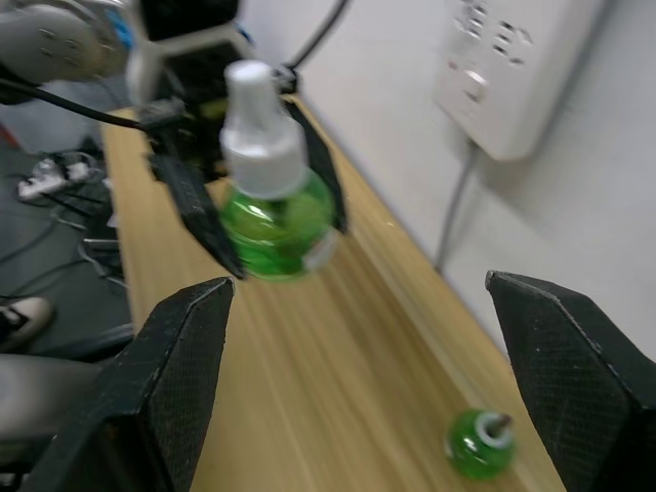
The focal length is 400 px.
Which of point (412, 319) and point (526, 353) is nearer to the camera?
point (526, 353)

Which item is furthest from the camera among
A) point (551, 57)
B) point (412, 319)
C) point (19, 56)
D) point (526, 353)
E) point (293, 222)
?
point (412, 319)

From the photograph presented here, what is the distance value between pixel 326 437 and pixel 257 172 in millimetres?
240

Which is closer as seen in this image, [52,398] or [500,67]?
[500,67]

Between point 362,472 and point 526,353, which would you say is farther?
point 362,472

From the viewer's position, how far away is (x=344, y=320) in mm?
372

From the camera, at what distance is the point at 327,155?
0.655 ft

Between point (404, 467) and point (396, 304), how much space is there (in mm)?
140

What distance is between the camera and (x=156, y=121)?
0.17m

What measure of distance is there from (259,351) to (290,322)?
0.125ft

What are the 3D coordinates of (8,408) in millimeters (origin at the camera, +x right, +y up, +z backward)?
(-290, -148, -358)

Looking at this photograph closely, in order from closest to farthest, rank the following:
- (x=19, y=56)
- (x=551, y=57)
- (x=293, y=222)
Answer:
(x=293, y=222) → (x=551, y=57) → (x=19, y=56)

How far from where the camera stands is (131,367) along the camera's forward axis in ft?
0.21

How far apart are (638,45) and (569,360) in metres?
0.19

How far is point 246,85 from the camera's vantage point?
117mm

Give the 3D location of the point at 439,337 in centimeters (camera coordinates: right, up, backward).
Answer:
(10.0, -8.4, -36.3)

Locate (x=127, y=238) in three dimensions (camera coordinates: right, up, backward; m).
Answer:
(-0.221, 0.007, -0.437)

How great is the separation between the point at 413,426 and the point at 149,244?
31.9cm

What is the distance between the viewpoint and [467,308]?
38.5 centimetres

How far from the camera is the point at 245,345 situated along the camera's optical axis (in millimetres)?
352

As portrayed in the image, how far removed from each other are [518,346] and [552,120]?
197mm

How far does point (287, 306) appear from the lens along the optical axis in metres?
0.38

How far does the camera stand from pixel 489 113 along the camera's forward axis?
0.24 metres
